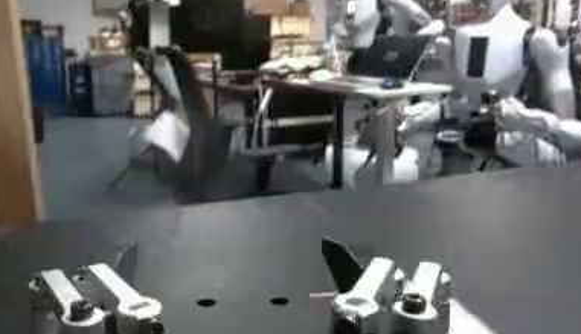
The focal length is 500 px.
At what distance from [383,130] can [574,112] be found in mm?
660

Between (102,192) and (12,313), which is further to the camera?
(102,192)

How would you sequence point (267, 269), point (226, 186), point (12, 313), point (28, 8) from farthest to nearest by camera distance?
point (28, 8) > point (226, 186) > point (267, 269) > point (12, 313)

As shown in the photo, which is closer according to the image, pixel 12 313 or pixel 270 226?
pixel 12 313

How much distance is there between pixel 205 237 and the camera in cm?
57.5

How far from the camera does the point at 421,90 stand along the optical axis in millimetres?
1849

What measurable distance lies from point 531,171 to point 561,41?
1.37 meters

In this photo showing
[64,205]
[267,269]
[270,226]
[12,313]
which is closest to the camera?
[12,313]

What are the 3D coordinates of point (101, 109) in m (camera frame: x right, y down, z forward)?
(-2.402, -0.732, 6.100)

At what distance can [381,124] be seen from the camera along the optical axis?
197.6cm

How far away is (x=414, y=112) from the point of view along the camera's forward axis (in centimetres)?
232.7

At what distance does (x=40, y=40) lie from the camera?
623.1cm

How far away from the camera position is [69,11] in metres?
6.30

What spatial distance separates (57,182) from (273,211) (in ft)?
11.01

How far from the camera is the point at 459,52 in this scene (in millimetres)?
2181

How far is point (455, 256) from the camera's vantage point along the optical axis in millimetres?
539

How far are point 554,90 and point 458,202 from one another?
1.49 m

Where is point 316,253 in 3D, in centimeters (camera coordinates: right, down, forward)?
(2.4, 8.9, 54.0)

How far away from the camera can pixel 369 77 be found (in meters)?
2.19

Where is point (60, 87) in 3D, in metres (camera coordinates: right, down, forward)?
(-3.113, -1.067, 6.384)

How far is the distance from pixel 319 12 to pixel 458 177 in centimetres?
629.2

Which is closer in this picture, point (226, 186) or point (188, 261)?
point (188, 261)

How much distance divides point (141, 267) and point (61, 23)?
22.372 feet
